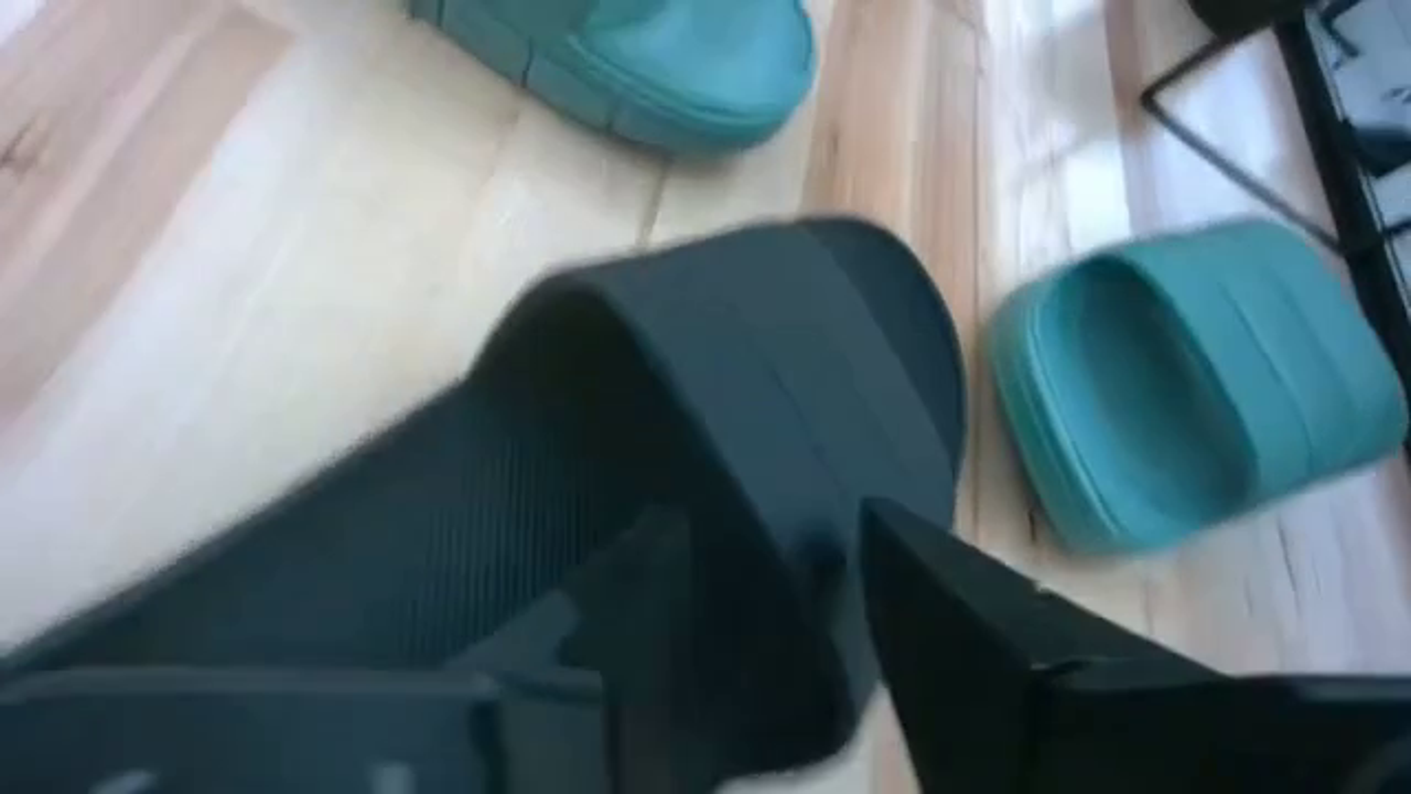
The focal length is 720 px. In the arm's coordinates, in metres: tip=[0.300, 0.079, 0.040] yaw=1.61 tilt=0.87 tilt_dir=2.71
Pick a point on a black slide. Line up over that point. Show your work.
Black slide: pixel (766, 393)
Spot straight below the gripper: (776, 523)
Error right in the picture ≈ 0.001 m
Error up in the picture ≈ 0.023 m
Picture right, in the arm's axes = (cos(yaw), sin(yaw)) = (cos(1.61), sin(1.61)) = (-0.039, 0.999)
Picture up, in the arm's axes = (-sin(yaw), cos(yaw)) = (-0.999, -0.039)
Move = error right · picture right + error up · picture up = 0.001 · (-0.039, 0.999) + 0.023 · (-0.999, -0.039) = (-0.023, 0.000) m
Target = tip + move = (0.300, 0.079) + (-0.023, 0.000) = (0.277, 0.079) m
Distance to move = √((-0.023)² + 0.000²) = 0.023 m
Already lined up (within 0.02 m)? 0.023 ≥ 0.02, so no
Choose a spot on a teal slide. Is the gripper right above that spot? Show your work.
Teal slide: pixel (1198, 382)
Spot straight below the gripper: (776, 523)
Error right in the picture ≈ 0.170 m
Error up in the picture ≈ 0.066 m
Picture right, in the arm's axes = (cos(yaw), sin(yaw)) = (cos(1.61), sin(1.61)) = (-0.039, 0.999)
Picture up, in the arm's axes = (-sin(yaw), cos(yaw)) = (-0.999, -0.039)
Move = error right · picture right + error up · picture up = 0.170 · (-0.039, 0.999) + 0.066 · (-0.999, -0.039) = (-0.073, 0.167) m
Target = tip + move = (0.300, 0.079) + (-0.073, 0.167) = (0.227, 0.246) m
Distance to move = √((-0.073)² + 0.167²) = 0.182 m
Lined up (within 0.02 m)? 0.182 ≥ 0.02, so no
